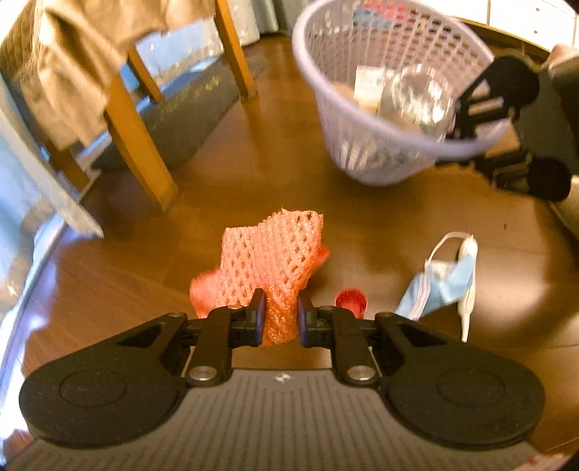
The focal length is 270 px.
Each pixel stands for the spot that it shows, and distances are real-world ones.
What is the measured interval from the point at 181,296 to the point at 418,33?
1.562 feet

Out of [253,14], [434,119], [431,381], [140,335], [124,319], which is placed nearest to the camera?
[431,381]

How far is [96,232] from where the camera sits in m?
0.334

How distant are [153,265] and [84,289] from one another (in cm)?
16.0

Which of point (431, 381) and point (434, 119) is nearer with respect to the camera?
point (431, 381)

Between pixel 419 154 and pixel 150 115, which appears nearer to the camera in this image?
pixel 419 154

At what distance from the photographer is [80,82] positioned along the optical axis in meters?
0.164

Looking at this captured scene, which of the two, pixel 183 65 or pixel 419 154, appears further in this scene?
pixel 183 65

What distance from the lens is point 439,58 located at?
262 mm

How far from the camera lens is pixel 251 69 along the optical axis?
0.764 metres

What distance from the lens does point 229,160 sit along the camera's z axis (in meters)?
0.480

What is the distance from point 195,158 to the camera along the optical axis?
50.5 cm

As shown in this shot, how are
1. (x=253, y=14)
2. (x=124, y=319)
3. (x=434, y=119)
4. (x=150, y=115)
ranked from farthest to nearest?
(x=253, y=14) > (x=150, y=115) > (x=124, y=319) > (x=434, y=119)

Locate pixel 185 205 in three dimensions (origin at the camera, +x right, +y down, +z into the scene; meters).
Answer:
(-0.169, -0.040, 0.428)

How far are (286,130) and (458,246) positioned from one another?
0.374 meters

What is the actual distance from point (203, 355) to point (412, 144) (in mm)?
200

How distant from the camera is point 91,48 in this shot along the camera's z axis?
16.2 centimetres

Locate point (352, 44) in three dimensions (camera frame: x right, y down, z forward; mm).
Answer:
(87, -243, 282)

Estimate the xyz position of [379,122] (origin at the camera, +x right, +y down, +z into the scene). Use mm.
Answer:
(72, -83, 187)

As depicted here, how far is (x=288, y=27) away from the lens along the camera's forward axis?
3.126 ft

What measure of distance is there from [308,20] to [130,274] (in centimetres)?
41.4

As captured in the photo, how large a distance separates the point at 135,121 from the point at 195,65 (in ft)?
2.293

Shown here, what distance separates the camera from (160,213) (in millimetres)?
429
